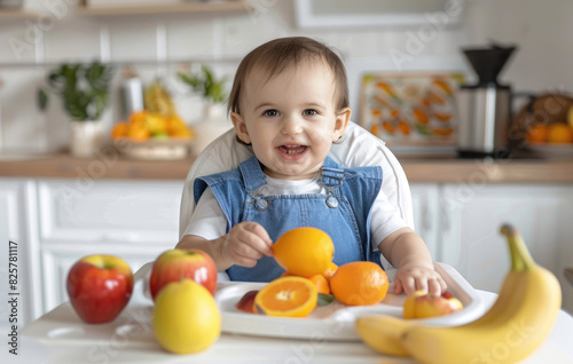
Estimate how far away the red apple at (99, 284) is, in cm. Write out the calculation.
Endpoints: (99, 254), (99, 323)
Physical size ≈ 8.6 cm
Apparent size = 323 − 254 = 69 px
Focal length ≈ 580 px
Depth = focal length × physical size ÷ apparent size = 580 × 8.6 ÷ 69 = 72.3 cm
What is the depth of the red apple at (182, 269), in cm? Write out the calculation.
Endpoints: (149, 275), (217, 275)
Physical size ≈ 8.5 cm
Apparent size = 217 − 149 = 68 px
Depth = focal length × physical size ÷ apparent size = 580 × 8.5 ÷ 68 = 72.5 cm
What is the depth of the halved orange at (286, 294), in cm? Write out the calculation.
Endpoints: (254, 298), (317, 298)
Physical size ≈ 7.9 cm
Apparent size = 317 − 254 = 63 px
Depth = focal length × physical size ÷ apparent size = 580 × 7.9 ÷ 63 = 72.7 cm
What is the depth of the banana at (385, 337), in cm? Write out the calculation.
Endpoints: (356, 319), (408, 355)
Physical size ≈ 6.8 cm
Apparent size = √((408 − 356)² + (355 − 319)²) = 63 px
Depth = focal length × physical size ÷ apparent size = 580 × 6.8 ÷ 63 = 62.6 cm
